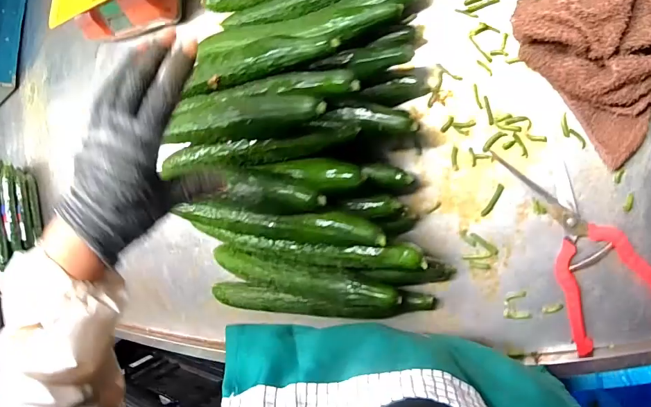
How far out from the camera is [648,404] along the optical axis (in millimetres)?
445

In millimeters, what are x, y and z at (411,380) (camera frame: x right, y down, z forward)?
(40, 94, 207)

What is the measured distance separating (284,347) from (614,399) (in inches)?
19.23

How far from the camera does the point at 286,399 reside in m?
0.209

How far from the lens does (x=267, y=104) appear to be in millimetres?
318

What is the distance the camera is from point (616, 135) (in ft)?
0.961

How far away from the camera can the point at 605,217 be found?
12.49 inches

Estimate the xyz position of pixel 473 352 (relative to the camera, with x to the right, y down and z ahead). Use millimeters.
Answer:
(99, 106, 273)

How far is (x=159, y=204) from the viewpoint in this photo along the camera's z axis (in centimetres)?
27.3

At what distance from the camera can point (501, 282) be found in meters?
0.376

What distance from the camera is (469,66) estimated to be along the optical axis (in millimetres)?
363

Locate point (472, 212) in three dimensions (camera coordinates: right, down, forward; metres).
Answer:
(0.136, 0.010, 0.381)

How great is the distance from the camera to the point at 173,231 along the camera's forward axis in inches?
23.83
